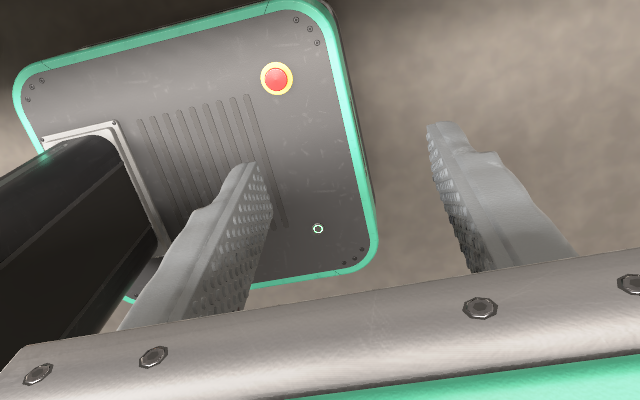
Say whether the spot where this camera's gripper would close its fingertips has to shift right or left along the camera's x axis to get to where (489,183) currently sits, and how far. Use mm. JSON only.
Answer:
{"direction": "right", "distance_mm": 33}

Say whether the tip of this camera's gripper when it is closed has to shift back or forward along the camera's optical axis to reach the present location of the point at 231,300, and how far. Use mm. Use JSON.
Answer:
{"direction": "back", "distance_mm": 56}

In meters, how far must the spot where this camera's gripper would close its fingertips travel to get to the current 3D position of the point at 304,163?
0.564

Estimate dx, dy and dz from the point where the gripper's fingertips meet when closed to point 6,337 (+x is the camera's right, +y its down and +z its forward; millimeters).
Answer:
(-327, 150, 288)

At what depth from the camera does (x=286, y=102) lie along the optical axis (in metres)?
0.704

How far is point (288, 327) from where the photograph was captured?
0.238 feet

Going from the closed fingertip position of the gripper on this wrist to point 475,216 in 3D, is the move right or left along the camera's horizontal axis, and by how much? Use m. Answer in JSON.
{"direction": "right", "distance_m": 0.026}

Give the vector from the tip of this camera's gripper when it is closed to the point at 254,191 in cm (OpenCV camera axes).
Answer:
(-3.4, 0.8, -1.2)

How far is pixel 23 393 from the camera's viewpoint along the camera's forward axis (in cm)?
7.4

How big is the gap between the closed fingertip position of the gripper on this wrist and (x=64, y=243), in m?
0.516

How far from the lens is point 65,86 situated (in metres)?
0.713

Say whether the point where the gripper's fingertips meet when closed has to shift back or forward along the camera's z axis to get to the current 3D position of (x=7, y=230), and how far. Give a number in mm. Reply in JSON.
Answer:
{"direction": "forward", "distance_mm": 316}

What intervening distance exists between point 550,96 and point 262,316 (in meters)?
0.994

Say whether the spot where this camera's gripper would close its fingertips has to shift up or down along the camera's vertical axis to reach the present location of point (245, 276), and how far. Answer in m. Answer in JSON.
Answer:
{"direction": "down", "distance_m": 0.035}

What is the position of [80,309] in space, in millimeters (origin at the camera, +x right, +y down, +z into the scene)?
(-299, 137, 586)

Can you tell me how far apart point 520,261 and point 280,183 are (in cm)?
68.3

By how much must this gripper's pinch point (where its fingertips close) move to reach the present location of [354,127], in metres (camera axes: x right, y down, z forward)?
(0.043, -0.100, 0.534)

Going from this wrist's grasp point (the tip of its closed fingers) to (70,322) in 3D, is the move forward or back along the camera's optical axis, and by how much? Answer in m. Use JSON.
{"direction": "forward", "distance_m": 0.380}

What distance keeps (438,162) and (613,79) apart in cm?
94.7

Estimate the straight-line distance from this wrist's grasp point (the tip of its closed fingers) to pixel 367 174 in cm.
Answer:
65.0
